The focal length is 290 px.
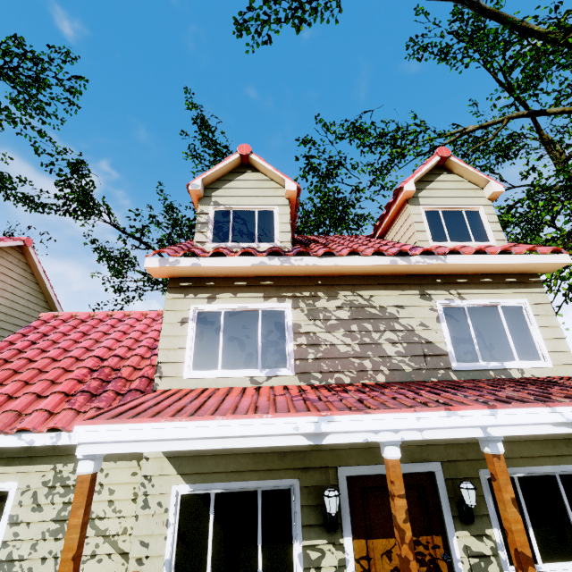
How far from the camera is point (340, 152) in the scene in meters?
17.5

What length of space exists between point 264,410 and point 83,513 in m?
2.01

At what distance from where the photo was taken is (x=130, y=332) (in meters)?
8.29

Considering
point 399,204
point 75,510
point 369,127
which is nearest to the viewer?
point 75,510

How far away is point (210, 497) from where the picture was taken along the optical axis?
4.51m

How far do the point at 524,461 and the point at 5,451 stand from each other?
30.5 ft

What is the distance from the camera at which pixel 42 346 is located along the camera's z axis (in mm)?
7422

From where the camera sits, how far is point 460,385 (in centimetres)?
465

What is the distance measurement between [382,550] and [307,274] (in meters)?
4.69

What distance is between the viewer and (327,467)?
15.4 ft

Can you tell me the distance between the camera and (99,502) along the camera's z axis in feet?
16.8

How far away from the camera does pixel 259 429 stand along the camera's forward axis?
3061 millimetres

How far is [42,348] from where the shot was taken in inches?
290

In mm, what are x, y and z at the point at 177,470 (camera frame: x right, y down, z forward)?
(-1738, 2954, 4578)

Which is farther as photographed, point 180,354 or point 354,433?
point 180,354

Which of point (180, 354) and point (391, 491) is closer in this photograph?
point (391, 491)

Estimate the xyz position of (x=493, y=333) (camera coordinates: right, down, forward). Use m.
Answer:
(4.21, 0.97, 5.79)

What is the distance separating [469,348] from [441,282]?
1.41 metres

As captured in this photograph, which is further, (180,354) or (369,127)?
(369,127)

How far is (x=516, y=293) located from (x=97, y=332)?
10544 mm

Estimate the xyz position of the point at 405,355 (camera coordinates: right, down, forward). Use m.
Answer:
(2.28, 1.33, 5.47)

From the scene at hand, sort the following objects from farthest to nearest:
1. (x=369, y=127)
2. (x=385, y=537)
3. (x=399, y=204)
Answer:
(x=369, y=127) > (x=399, y=204) > (x=385, y=537)

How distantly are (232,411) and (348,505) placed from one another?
9.33ft
